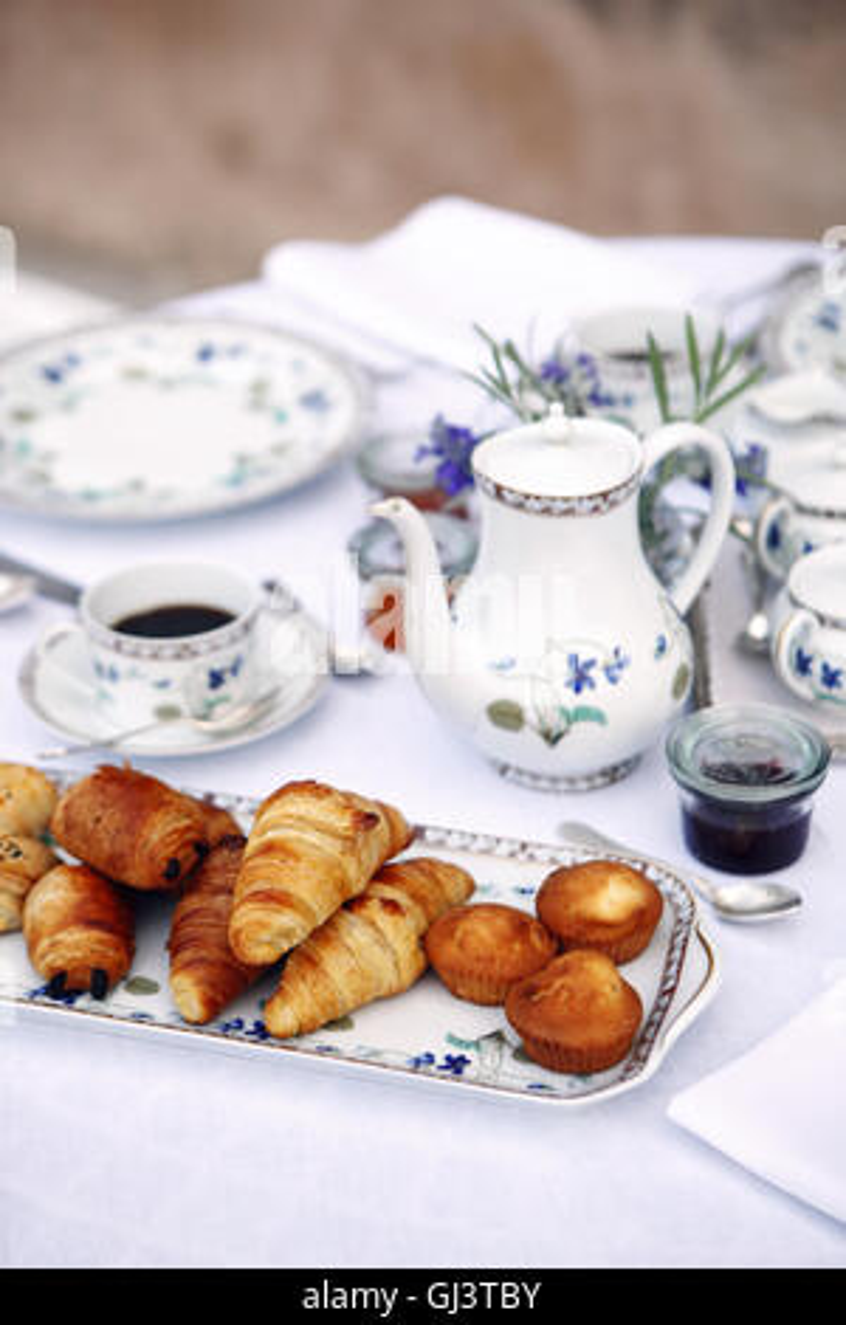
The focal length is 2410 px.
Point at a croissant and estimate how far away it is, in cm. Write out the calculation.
Location: (365, 945)
Endpoints: (269, 1030), (458, 866)
Span in pixels = √((458 - 269)² + (1030 - 866)²) = 250 px
True span ≈ 10.8 cm
Depth = focal length · true span / span in pixels = 2410 · 10.8 / 250 = 104.1 cm
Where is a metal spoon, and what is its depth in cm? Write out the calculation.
Location: (170, 720)
Endpoints: (38, 756), (274, 700)
Span in pixels = √((274 - 38)² + (756 - 700)²) = 243 px
True span ≈ 12.6 cm
Depth = focal length · true span / span in pixels = 2410 · 12.6 / 243 = 125.0 cm
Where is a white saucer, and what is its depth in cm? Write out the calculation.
Location: (176, 740)
Endpoints: (26, 703), (328, 678)
Span in pixels = √((328 - 26)² + (703 - 678)²) = 303 px
True span ≈ 16.1 cm
Depth = focal length · true span / span in pixels = 2410 · 16.1 / 303 = 128.1 cm
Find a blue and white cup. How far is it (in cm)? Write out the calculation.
Location: (170, 658)
Endpoints: (43, 655), (255, 630)
Span in pixels = √((255 - 43)² + (655 - 630)²) = 213 px
True span ≈ 11.0 cm
Depth = focal length · true span / span in pixels = 2410 · 11.0 / 213 = 124.5 cm
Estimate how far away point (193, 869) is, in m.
1.100
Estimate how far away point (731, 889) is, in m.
1.124
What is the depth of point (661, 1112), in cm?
102.3
